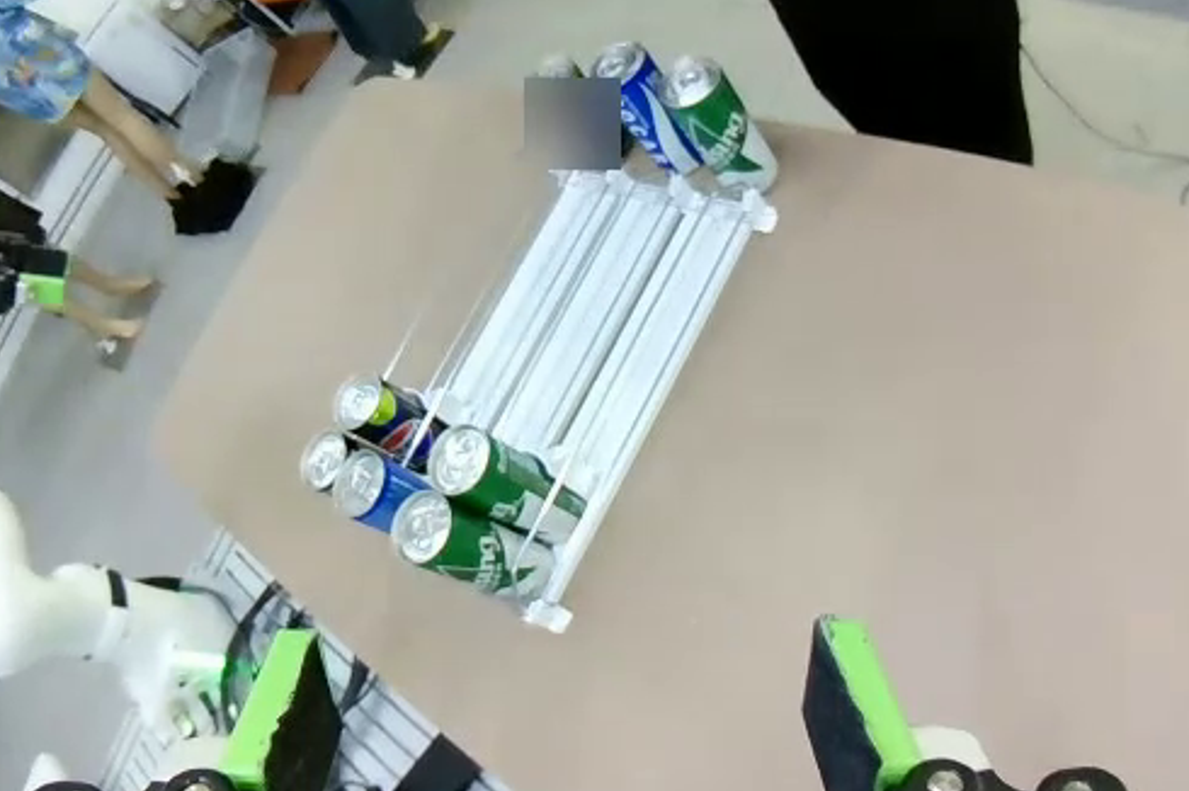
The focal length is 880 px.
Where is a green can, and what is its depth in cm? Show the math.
Position in the image: (498, 481)
Opposite edges: (489, 518), (522, 452)
Apparent size = √((522 - 489)² + (518 - 452)²) = 74 px
Physical size ≈ 5.0 cm
Distance = focal length · physical size / apparent size = 880 · 5.0 / 74 = 59.5 cm
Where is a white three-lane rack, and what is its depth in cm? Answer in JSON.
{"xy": [569, 355], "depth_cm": 75.8}
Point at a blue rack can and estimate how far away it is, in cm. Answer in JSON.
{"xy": [627, 61], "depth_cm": 69.4}
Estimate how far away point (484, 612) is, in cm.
69.9
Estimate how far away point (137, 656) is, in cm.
92.7
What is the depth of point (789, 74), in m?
1.972
